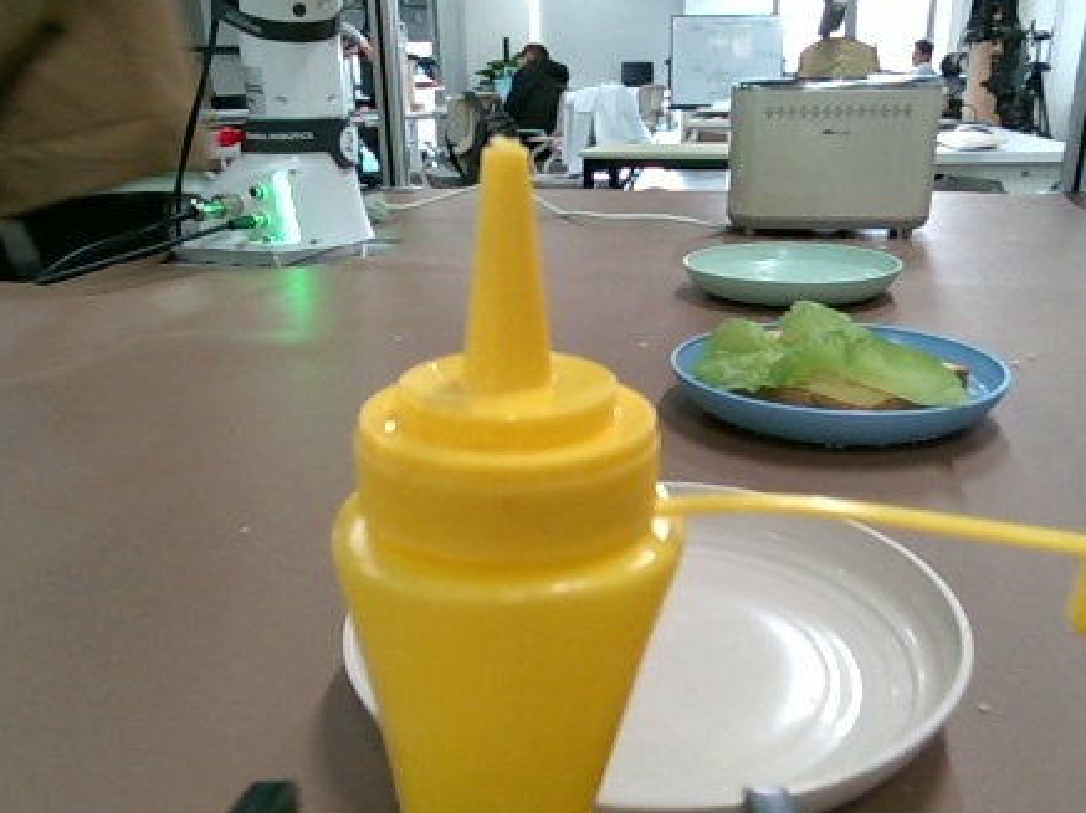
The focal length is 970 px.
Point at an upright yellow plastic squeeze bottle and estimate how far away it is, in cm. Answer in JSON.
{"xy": [505, 694], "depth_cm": 11.2}
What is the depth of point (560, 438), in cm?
10.7
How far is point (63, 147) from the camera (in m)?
1.09
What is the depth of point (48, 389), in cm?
62.4
